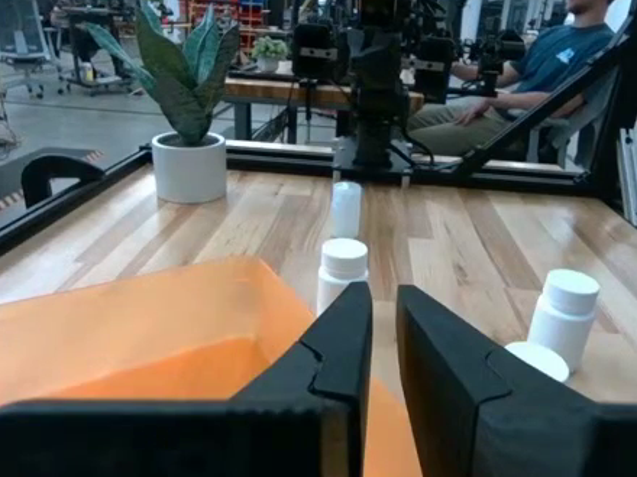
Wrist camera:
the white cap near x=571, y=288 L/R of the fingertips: right
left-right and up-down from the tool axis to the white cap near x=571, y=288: right 147 millimetres, down 95 millimetres
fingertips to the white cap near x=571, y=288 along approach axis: 197 millimetres
